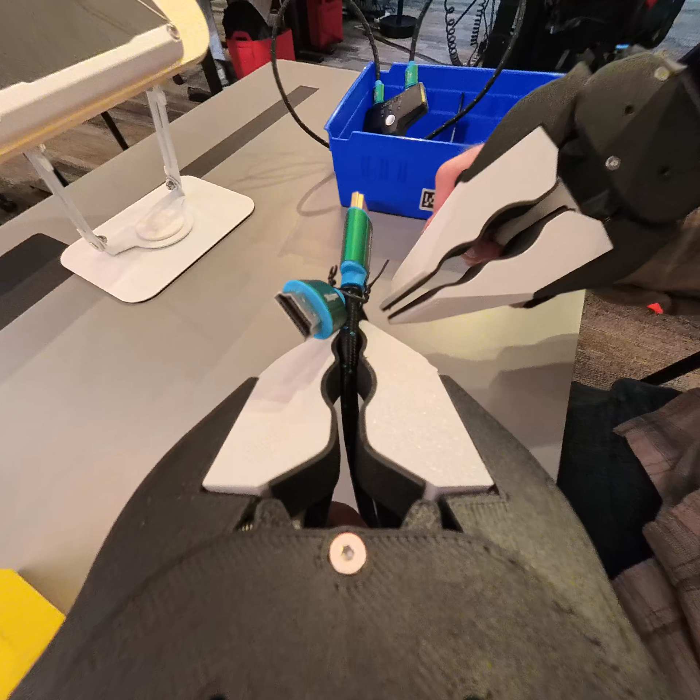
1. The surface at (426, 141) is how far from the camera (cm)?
31.6 centimeters.
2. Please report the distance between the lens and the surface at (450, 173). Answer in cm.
16.5 centimeters.
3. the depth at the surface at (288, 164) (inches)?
19.2 inches.
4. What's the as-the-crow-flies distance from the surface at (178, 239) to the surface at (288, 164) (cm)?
22.9 centimeters.
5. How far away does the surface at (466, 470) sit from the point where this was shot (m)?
0.066 meters.
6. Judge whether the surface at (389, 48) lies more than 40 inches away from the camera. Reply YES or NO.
YES.
